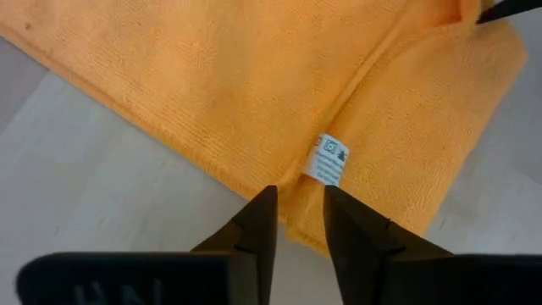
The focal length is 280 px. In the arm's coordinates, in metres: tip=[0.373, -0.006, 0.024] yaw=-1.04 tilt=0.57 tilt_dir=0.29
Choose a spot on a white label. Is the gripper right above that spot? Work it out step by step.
White label: pixel (328, 155)
Going straight down, the gripper lands at: (286, 204)
Error right in the image ≈ 0.016 m
Error up in the image ≈ 0.022 m
Image right, in the arm's axes = (cos(yaw), sin(yaw)) = (cos(-1.04), sin(-1.04)) = (0.506, -0.862)
Image up, in the arm's axes = (-sin(yaw), cos(yaw)) = (0.862, 0.506)
Move = error right * image right + error up * image up = 0.016 * (0.506, -0.862) + 0.022 * (0.862, 0.506) = (0.027, -0.003) m
New position = tip + move = (0.373, -0.006) + (0.027, -0.003) = (0.400, -0.009) m
Distance to move = sqrt(0.027^2 + (-0.003)^2) = 0.027 m
Lined up (within 0.02 m)? 0.027 >= 0.02, so no
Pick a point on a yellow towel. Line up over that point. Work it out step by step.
Yellow towel: pixel (238, 76)
Going straight down, the gripper lands at: (286, 204)
Error right in the image ≈ -0.025 m
Error up in the image ≈ 0.066 m
Image right, in the arm's axes = (cos(yaw), sin(yaw)) = (cos(-1.04), sin(-1.04)) = (0.506, -0.862)
Image up, in the arm's axes = (-sin(yaw), cos(yaw)) = (0.862, 0.506)
Move = error right * image right + error up * image up = -0.025 * (0.506, -0.862) + 0.066 * (0.862, 0.506) = (0.044, 0.055) m
New position = tip + move = (0.373, -0.006) + (0.044, 0.055) = (0.417, 0.049) m
Distance to move = sqrt(0.044^2 + 0.055^2) = 0.070 m
Already lined up (within 0.02 m)? 0.070 >= 0.02, so no
